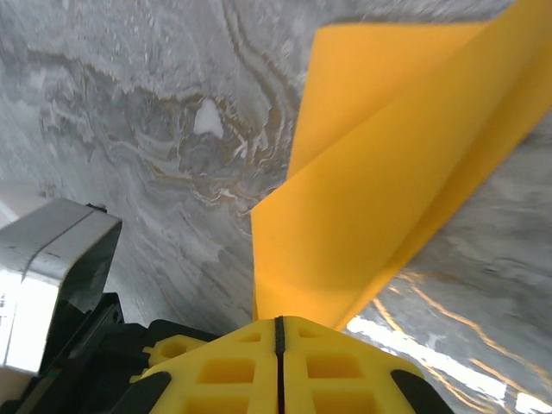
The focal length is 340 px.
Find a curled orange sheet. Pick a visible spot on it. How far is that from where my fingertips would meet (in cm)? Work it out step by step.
Where the fingertips would meet: pixel (281, 334), depth ~ 9.3 cm
Curled orange sheet: pixel (415, 109), depth ~ 9.8 cm
Ahead = object depth - fingertip depth = 9.8 - 9.3 = 0.5 cm
Right of the fingertips ~ 3.9 cm
Down from the fingertips ~ -6.4 cm
Distance = sqrt(ahead**2 + right**2 + down**2) = sqrt(0.5**2 + 3.9**2 + (-6.4)**2) = 7.5 cm
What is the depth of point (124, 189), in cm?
22.1
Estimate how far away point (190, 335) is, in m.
0.152
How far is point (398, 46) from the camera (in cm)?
10.5
